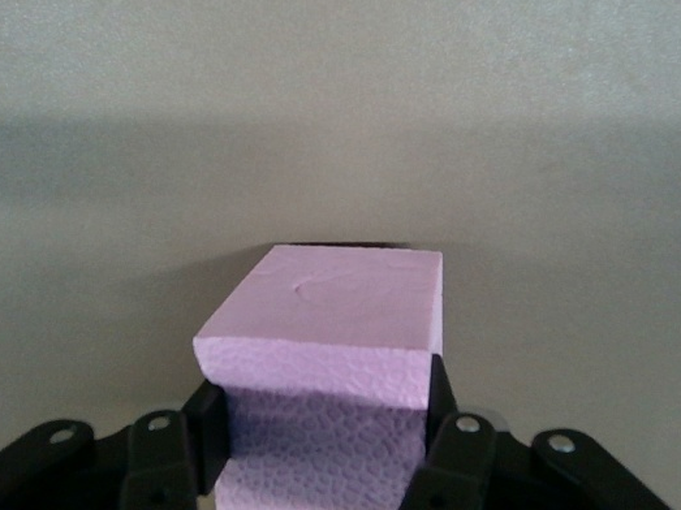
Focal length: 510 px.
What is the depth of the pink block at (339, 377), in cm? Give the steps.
Real size ≈ 5.6 cm
Opposite edges: (207, 377), (429, 377)
Size in the image = 429 − 207 = 222 px
Depth = focal length × real size / size in the image = 510 × 5.6 / 222 = 12.9 cm
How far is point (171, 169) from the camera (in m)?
0.180
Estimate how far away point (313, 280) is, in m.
0.155
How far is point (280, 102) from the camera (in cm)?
17.7
